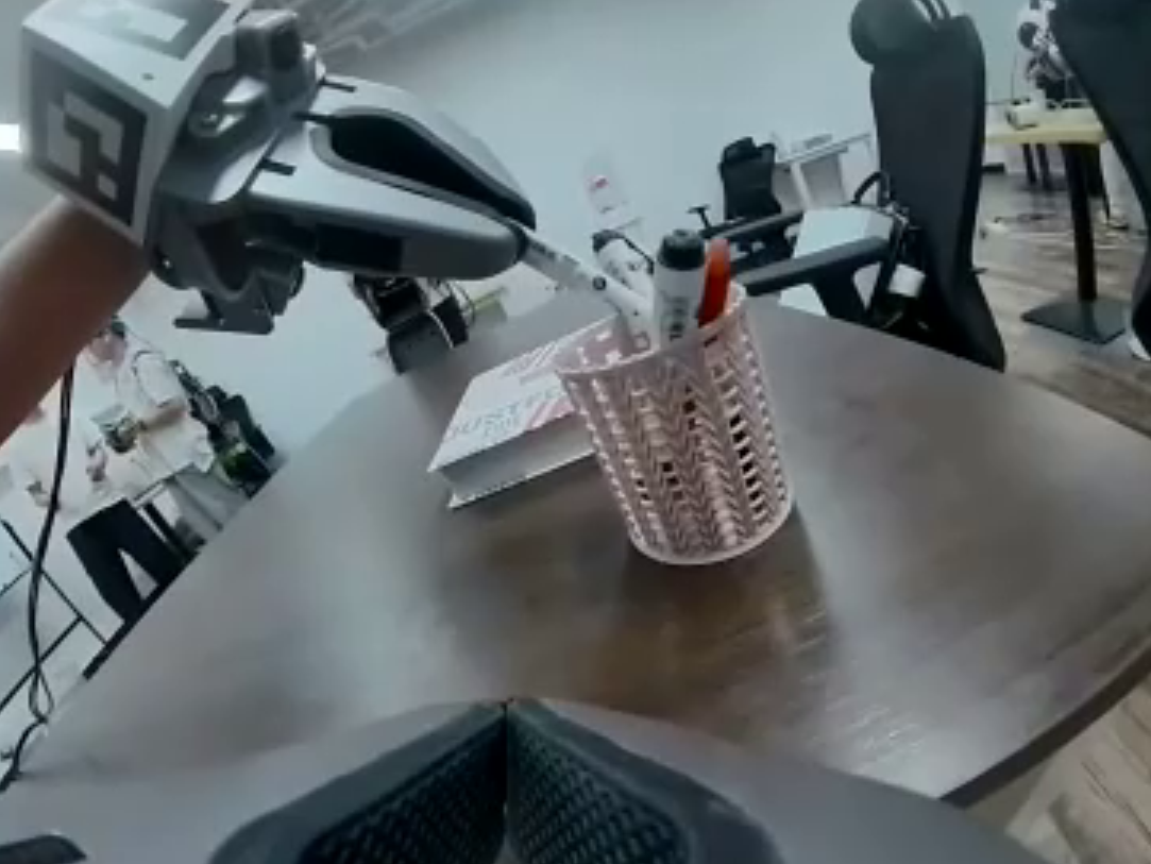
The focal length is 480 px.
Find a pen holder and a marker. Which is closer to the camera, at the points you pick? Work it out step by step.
Pen holder: pixel (680, 419), depth: about 17.9 cm
Marker: pixel (680, 266), depth: about 14.4 cm
Compare the depths: 14.4 < 17.9
Closer to the camera: marker
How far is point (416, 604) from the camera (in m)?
0.286
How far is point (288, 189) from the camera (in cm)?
14.7
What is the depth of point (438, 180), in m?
0.190
